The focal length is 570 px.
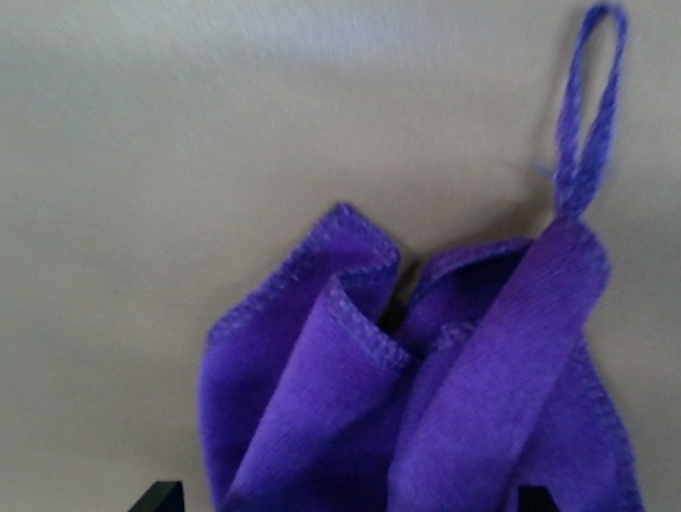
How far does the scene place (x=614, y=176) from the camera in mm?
139

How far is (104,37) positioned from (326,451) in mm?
119

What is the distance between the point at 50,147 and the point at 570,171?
0.139 meters

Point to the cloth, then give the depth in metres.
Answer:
(406, 451), 0.133 metres

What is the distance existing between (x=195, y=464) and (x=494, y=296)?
110 millimetres

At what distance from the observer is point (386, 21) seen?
14.0 centimetres

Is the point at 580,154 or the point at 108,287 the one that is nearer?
the point at 580,154

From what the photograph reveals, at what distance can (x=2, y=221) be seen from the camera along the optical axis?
6.74 inches

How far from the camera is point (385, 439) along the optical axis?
14.4 centimetres

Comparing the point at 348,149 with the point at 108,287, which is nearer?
the point at 348,149

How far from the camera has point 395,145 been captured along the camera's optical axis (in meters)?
0.147

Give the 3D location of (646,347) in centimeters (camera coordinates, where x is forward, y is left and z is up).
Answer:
(14.8, -8.5, -2.5)

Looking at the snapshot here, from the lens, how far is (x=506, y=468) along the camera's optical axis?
0.424ft

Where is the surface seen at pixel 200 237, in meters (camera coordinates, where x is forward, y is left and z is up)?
(0.162, 0.038, 0.005)

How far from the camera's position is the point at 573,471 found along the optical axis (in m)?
0.141

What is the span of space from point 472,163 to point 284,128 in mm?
50

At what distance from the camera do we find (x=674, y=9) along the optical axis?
0.128 meters
